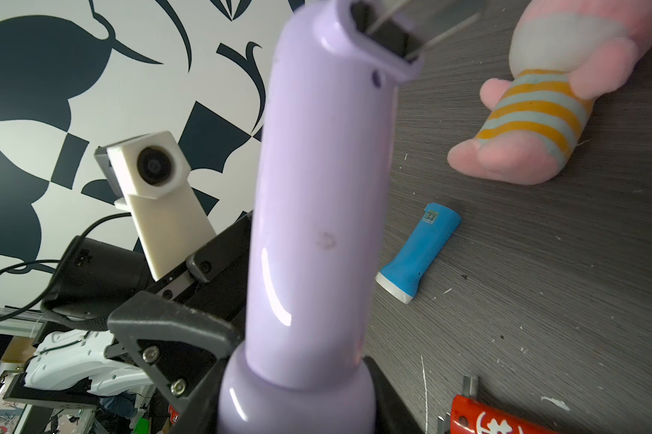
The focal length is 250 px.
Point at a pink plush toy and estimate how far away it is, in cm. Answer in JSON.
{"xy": [582, 38], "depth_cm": 19.6}
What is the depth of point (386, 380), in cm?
8.5
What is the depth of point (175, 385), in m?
0.127
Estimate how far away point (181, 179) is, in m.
0.159
